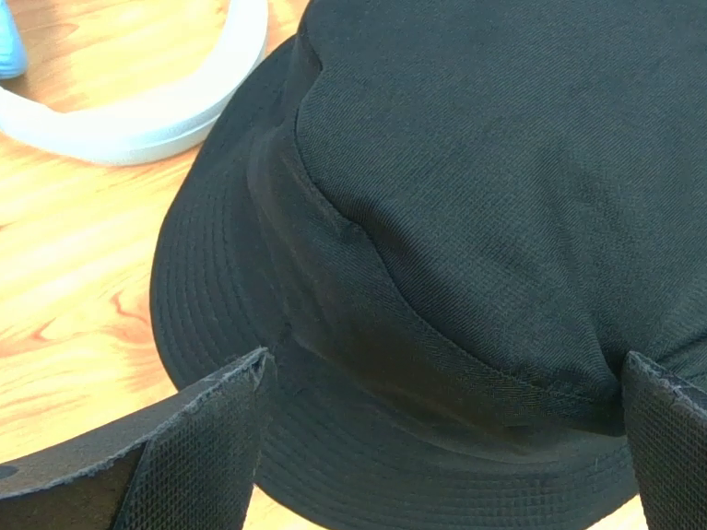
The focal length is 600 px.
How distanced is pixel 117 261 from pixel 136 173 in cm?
5.7

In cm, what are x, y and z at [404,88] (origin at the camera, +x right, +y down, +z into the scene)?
(1.1, -3.8, 13.2)

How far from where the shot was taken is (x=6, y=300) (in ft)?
1.145

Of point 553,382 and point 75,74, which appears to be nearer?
point 553,382

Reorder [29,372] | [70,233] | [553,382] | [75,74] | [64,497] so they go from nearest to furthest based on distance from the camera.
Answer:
[64,497] → [553,382] → [29,372] → [70,233] → [75,74]

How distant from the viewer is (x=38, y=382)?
33.4 centimetres

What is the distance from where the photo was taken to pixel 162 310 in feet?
0.804

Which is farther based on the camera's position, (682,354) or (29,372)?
(29,372)

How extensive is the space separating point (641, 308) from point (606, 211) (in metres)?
0.023

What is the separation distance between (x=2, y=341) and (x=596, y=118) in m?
0.324

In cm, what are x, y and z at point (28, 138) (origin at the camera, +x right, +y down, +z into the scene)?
(-16.9, -6.6, 34.8)

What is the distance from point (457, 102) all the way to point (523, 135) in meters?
0.016

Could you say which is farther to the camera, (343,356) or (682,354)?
(343,356)

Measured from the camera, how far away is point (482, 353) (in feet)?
0.406

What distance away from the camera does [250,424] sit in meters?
0.139

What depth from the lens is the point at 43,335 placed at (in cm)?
34.3

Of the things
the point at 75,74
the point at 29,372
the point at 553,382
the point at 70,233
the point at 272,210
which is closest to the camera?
the point at 553,382

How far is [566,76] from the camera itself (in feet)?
0.439

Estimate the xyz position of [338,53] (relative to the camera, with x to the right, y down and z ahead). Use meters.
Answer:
(-0.003, -0.048, 0.140)

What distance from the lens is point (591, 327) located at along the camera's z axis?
4.93 inches

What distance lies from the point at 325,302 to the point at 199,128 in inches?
9.85

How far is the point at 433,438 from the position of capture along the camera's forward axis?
0.172 m

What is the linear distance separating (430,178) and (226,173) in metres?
0.124
